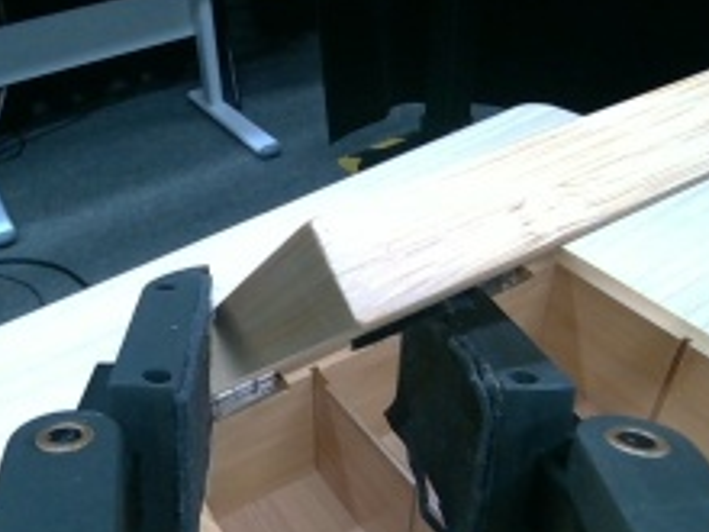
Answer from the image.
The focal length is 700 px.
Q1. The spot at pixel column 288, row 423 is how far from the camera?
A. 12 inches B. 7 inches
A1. A

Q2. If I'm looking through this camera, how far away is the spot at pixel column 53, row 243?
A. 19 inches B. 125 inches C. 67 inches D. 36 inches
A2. C

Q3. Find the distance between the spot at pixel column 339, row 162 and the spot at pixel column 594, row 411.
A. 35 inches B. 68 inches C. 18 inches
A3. B

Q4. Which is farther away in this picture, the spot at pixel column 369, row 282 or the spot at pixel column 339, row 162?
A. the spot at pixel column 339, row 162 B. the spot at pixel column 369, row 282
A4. A

